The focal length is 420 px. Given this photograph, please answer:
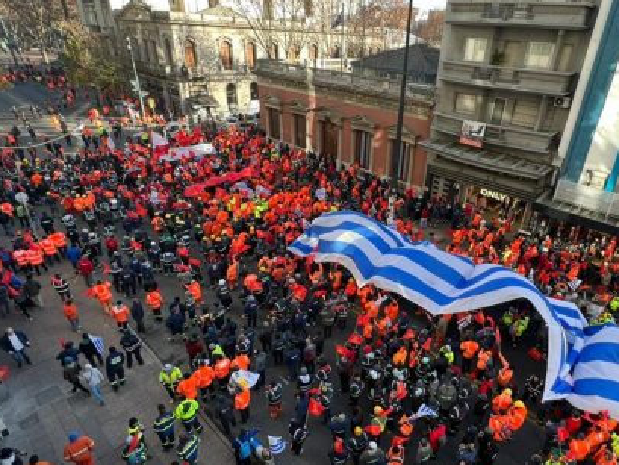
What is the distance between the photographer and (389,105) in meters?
23.7

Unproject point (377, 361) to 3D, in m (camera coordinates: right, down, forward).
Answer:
(1.92, 3.53, 11.29)

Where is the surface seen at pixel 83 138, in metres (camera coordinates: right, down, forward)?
(-15.70, -6.67, 32.42)

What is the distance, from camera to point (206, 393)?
12.3 metres

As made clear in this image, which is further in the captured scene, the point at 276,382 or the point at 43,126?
the point at 43,126

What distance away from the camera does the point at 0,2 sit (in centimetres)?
7039

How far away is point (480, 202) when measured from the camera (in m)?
21.9

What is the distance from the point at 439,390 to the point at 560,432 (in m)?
2.84

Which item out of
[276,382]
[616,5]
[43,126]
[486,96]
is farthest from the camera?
[43,126]

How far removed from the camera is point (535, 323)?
12.9 m

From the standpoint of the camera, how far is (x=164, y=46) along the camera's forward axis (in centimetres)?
4402

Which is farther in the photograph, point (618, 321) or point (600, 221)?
point (600, 221)

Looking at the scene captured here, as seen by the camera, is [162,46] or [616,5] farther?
[162,46]

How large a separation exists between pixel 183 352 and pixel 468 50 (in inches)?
731

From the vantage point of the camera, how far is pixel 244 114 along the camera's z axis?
143ft

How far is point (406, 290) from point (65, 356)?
31.4 feet

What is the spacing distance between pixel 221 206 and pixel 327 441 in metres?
12.4

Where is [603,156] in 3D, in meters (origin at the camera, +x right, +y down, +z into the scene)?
(12.60, -3.26, 16.33)

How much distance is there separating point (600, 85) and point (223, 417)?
18.2 meters

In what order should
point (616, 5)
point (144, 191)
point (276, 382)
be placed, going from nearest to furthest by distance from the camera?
point (276, 382), point (616, 5), point (144, 191)

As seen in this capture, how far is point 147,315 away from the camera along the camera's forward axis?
51.1 feet

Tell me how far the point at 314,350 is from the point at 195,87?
38.5 meters

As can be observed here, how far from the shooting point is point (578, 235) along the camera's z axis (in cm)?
1772
